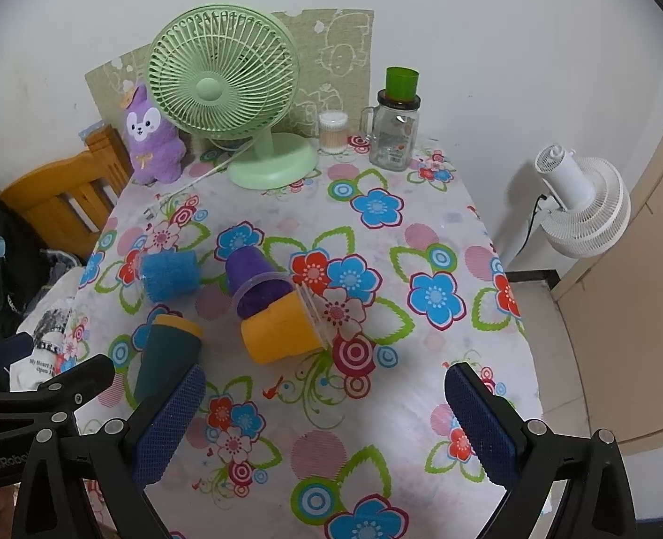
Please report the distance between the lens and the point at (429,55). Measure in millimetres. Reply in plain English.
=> The range from the camera to the point at (429,55) is 432 millimetres.
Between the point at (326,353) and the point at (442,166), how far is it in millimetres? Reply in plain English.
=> The distance of the point at (442,166) from the point at (326,353) is about 429 millimetres.
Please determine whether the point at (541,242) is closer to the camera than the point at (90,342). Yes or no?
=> no
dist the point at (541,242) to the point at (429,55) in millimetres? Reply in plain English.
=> distance from the point at (541,242) to the point at (429,55) is roughly 936 millimetres
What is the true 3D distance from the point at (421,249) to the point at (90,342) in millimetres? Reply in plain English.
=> A straight line from the point at (421,249) to the point at (90,342) would be 527 millimetres long.
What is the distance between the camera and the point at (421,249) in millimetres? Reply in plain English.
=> By my estimate, the point at (421,249) is 405 millimetres from the camera.
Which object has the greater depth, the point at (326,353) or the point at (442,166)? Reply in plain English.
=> Checking the point at (326,353) against the point at (442,166), the farther from the camera turns out to be the point at (442,166).
